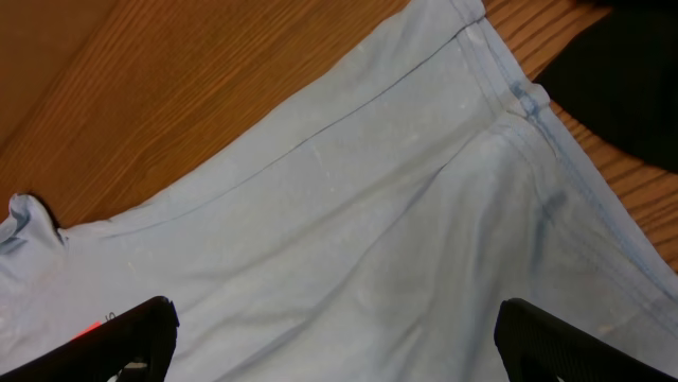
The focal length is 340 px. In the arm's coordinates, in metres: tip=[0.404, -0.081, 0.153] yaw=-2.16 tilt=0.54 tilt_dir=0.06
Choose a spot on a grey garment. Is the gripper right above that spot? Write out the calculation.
Grey garment: at (408, 203)
Spot straight below the gripper: (413, 238)
Offset right in the picture ≈ -0.004 m
Offset up in the picture ≈ 0.025 m
Picture right, in the arm's axes = (cos(yaw), sin(yaw)) = (cos(-2.16), sin(-2.16)) = (-0.556, -0.831)
Picture up, in the arm's axes = (-sin(yaw), cos(yaw)) = (0.831, -0.556)
Move = offset right * picture right + offset up * picture up = -0.004 * (-0.556, -0.831) + 0.025 * (0.831, -0.556) = (0.023, -0.011) m
New position = tip + move = (0.404, -0.081) + (0.023, -0.011) = (0.427, -0.092) m
Length of the move = sqrt(0.023^2 + (-0.011)^2) = 0.025 m
Lined up (within 0.02 m)? 0.025 >= 0.02, so no
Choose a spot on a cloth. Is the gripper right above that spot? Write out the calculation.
Cloth: at (610, 77)
Spot straight below the gripper: (413, 238)
Offset right in the picture ≈ 0.115 m
Offset up in the picture ≈ 0.101 m
Picture right, in the arm's axes = (cos(yaw), sin(yaw)) = (cos(-2.16), sin(-2.16)) = (-0.556, -0.831)
Picture up, in the arm's axes = (-sin(yaw), cos(yaw)) = (0.831, -0.556)
Move = offset right * picture right + offset up * picture up = 0.115 * (-0.556, -0.831) + 0.101 * (0.831, -0.556) = (0.020, -0.152) m
New position = tip + move = (0.404, -0.081) + (0.020, -0.152) = (0.424, -0.233) m
Length of the move = sqrt(0.020^2 + (-0.152)^2) = 0.153 m
Lined up (within 0.02 m)? 0.153 >= 0.02, so no
